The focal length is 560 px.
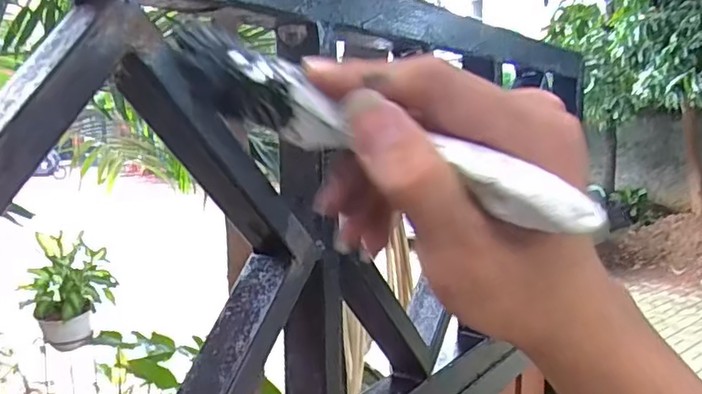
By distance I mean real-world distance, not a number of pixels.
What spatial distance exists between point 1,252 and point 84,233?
32.2 cm

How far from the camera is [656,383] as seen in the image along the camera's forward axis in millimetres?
213

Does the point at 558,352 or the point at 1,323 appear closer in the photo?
the point at 558,352

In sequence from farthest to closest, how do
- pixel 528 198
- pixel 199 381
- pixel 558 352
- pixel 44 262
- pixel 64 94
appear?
pixel 44 262 → pixel 199 381 → pixel 64 94 → pixel 558 352 → pixel 528 198

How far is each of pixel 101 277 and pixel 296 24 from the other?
2.422 m

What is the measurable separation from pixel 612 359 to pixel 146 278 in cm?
258.7

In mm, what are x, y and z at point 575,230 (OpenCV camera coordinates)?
(66, 10, 166)

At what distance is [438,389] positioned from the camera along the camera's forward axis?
51.9 centimetres

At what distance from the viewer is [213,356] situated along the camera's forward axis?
337 millimetres

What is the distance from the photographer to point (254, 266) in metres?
0.367

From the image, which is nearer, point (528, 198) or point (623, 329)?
point (528, 198)

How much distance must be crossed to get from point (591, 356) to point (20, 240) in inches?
101.95

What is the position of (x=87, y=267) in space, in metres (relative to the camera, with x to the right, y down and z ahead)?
(-1.154, 0.311, 2.467)

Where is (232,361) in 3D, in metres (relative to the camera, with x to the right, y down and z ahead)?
(-0.069, 0.096, 0.329)

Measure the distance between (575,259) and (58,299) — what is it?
8.536ft

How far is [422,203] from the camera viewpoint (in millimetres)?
175

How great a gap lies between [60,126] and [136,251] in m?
2.493

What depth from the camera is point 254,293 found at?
35.3cm

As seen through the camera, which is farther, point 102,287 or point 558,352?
point 102,287

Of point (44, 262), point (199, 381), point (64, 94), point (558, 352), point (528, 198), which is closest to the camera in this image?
point (528, 198)

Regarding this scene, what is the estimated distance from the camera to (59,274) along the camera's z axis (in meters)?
2.427

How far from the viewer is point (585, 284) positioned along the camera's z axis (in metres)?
0.206

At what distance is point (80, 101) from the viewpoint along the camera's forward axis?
0.781ft
